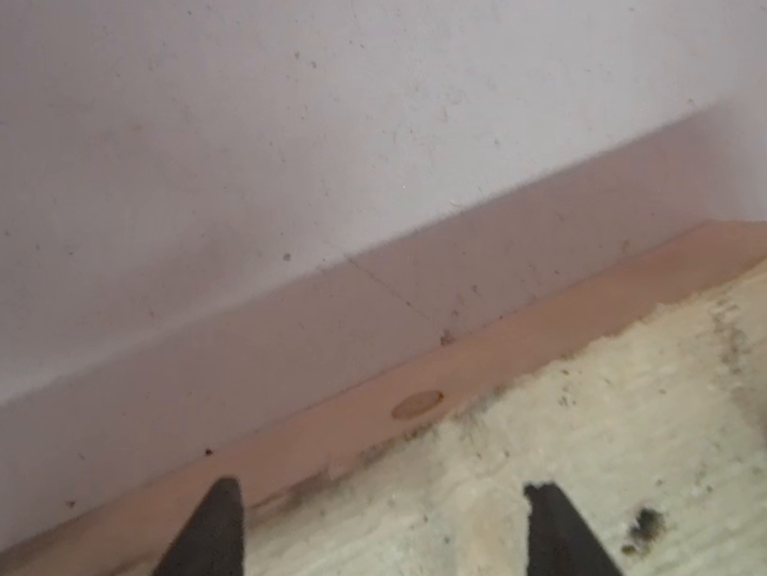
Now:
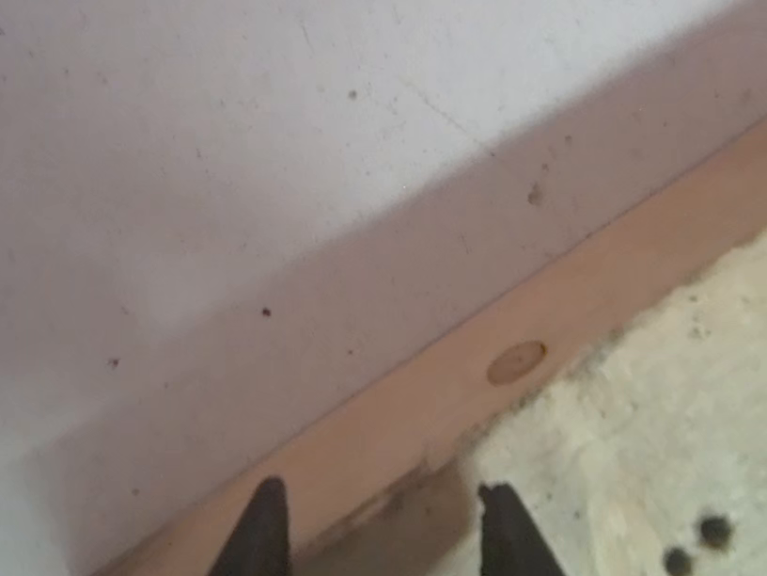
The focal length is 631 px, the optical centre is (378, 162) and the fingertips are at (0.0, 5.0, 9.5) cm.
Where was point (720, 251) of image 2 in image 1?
[592, 338]
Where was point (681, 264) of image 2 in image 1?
[560, 344]
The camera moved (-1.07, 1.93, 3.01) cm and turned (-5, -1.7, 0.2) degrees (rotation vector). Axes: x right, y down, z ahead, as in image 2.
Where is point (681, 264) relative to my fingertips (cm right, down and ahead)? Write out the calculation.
Same point in image 1: (560, 344)
Lens distortion: small
Without the rotation = (560, 344) rotated by (5, 1.7, -0.2) degrees = (577, 286)
Shift in x = 577 - 681 = -104 px
Pixels from centre = 577 - 378 = 199 px
Depth = (focal length * move right - pixels from centre * move ahead) / shift = (631 * (-1.07) - 199 * 3.01) / (-104) = (-675.17 - 598.99) / (-104) = -1274.16 / (-104) = 12.3 cm
Right of the camera = (x - centre x) * depth / focal length = (681 - 378) * 12.3 / 631 = 5.9 cm
Down from the camera = (y - centre y) * depth / focal length = (264 - 162) * 12.3 / 631 = 2.0 cm
From the fingertips = (right, down, depth) - fingertips = (5.9, 2.0, 12.3) - (0.0, 5.0, 9.5) = (5.9, -3.0, 2.8) cm
Between the fingers? no
